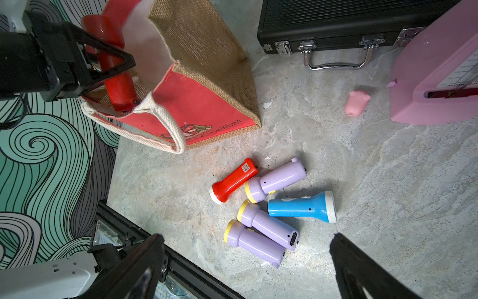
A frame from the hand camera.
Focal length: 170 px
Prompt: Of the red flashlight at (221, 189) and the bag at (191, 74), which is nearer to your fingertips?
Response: The jaws are nearer to one of the red flashlight at (221, 189) and the bag at (191, 74), namely the bag.

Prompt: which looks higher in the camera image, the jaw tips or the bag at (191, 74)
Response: In the camera image, the bag at (191, 74) appears higher than the jaw tips.

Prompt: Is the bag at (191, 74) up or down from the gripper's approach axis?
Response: To aim directly at the bag at (191, 74), the end effector must shift, in its own frame, up.

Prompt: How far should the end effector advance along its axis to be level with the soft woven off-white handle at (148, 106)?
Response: The fingertips would draw even with the soft woven off-white handle at (148, 106) after a forward move of 0.139 metres.

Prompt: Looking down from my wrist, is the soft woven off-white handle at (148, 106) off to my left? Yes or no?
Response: yes

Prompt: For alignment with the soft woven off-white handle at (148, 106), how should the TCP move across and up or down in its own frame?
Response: The alignment correction needed for the soft woven off-white handle at (148, 106) in gripper coordinates is 0.116 metres left and 0.039 metres up.

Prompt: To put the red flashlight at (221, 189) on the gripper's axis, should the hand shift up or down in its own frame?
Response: In the gripper's frame, pointing straight at the red flashlight at (221, 189) requires the gripper to move down.

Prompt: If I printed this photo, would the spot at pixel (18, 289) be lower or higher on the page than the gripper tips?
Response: The spot at pixel (18, 289) is lower in the photo.

